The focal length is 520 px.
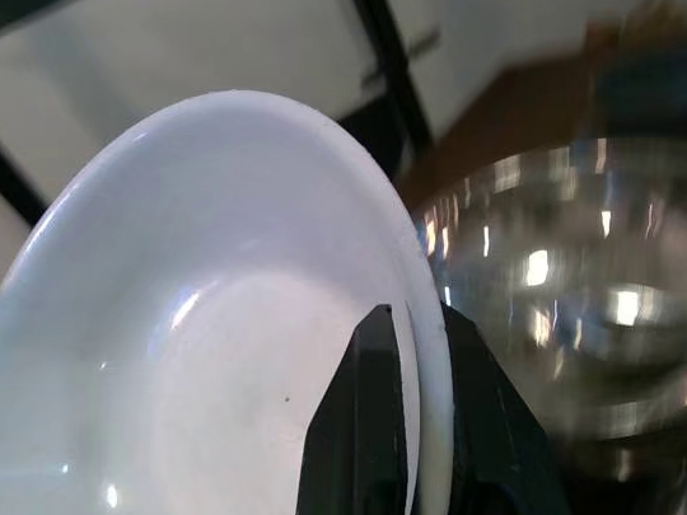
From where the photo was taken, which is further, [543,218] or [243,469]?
[543,218]

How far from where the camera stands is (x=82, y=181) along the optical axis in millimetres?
143

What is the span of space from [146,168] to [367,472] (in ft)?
0.357

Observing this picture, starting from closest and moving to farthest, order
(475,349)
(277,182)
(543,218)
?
(475,349) < (277,182) < (543,218)

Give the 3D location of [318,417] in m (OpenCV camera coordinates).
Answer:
(-0.003, 0.023, 0.073)

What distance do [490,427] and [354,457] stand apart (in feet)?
0.061

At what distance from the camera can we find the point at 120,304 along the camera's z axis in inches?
6.21

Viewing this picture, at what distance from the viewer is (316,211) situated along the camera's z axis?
0.411 feet

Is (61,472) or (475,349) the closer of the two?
(475,349)

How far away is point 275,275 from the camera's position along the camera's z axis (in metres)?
0.146

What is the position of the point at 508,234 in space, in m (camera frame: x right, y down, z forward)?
(0.087, -0.012, 0.270)

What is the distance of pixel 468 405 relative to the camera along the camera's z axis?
7.1 cm

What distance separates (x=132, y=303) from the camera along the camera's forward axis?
159mm

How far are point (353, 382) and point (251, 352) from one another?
0.074 meters

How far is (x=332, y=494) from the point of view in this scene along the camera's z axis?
0.062 m

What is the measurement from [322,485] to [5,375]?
124 mm

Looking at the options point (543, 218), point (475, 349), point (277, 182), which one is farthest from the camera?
point (543, 218)

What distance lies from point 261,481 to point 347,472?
0.250ft

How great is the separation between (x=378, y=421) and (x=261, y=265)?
0.087m

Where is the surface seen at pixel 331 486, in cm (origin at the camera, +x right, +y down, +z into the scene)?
(-0.1, 2.8, 6.3)

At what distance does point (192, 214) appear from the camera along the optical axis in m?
0.147

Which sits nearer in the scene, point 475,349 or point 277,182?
point 475,349

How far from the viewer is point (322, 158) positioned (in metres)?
0.105
